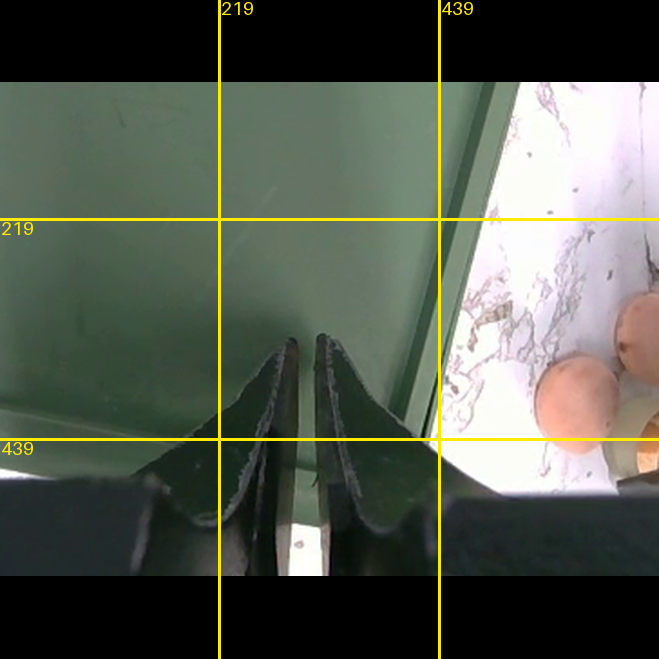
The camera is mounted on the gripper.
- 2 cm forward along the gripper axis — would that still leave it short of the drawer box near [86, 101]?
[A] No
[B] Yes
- B
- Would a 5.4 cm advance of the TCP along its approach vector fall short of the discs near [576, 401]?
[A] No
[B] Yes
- B
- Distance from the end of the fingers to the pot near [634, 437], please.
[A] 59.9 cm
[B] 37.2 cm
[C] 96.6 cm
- B
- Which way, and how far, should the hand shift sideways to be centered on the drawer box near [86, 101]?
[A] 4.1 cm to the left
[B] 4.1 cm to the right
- A
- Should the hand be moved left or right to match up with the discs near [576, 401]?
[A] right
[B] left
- A
